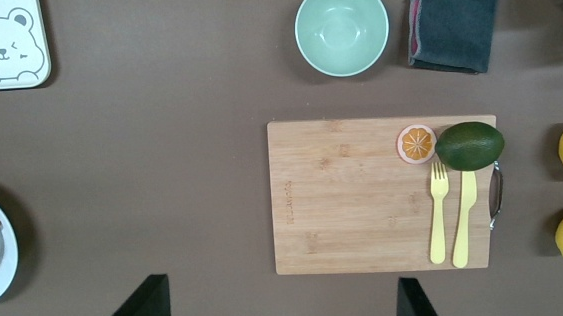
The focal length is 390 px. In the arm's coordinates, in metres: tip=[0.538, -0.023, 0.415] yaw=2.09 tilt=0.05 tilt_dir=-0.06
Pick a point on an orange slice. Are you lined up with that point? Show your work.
Orange slice: at (417, 139)
Spot straight below the gripper: (309, 144)
Error right in the image ≈ 0.154 m
Error up in the image ≈ 0.006 m
Image right, in the arm's axes = (cos(yaw), sin(yaw)) = (cos(2.09), sin(2.09)) = (-0.496, 0.868)
Image up, in the arm's axes = (-sin(yaw), cos(yaw)) = (-0.868, -0.496)
Move = error right · image right + error up · image up = 0.154 · (-0.496, 0.868) + 0.006 · (-0.868, -0.496) = (-0.082, 0.131) m
New position = tip + move = (0.538, -0.023) + (-0.082, 0.131) = (0.456, 0.108) m
Length of the move = √((-0.082)² + 0.131²) = 0.155 m
Lined up (within 0.02 m)? 0.155 ≥ 0.02, so no
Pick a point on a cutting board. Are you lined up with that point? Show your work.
Cutting board: at (353, 206)
Spot straight below the gripper: (309, 144)
Error right in the image ≈ 0.065 m
Error up in the image ≈ -0.095 m
Image right, in the arm's axes = (cos(yaw), sin(yaw)) = (cos(2.09), sin(2.09)) = (-0.496, 0.868)
Image up, in the arm's axes = (-sin(yaw), cos(yaw)) = (-0.868, -0.496)
Move = error right · image right + error up · image up = 0.065 · (-0.496, 0.868) + (-0.095) · (-0.868, -0.496) = (0.050, 0.104) m
New position = tip + move = (0.538, -0.023) + (0.050, 0.104) = (0.588, 0.081) m
Length of the move = √(0.050² + 0.104²) = 0.115 m
Lined up (within 0.02 m)? 0.115 ≥ 0.02, so no
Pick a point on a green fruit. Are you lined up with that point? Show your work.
Green fruit: at (468, 146)
Spot straight below the gripper: (309, 144)
Error right in the image ≈ 0.208 m
Error up in the image ≈ 0.005 m
Image right, in the arm's axes = (cos(yaw), sin(yaw)) = (cos(2.09), sin(2.09)) = (-0.496, 0.868)
Image up, in the arm's axes = (-sin(yaw), cos(yaw)) = (-0.868, -0.496)
Move = error right · image right + error up · image up = 0.208 · (-0.496, 0.868) + 0.005 · (-0.868, -0.496) = (-0.108, 0.178) m
New position = tip + move = (0.538, -0.023) + (-0.108, 0.178) = (0.430, 0.155) m
Length of the move = √((-0.108)² + 0.178²) = 0.208 m
Lined up (within 0.02 m)? 0.208 ≥ 0.02, so no
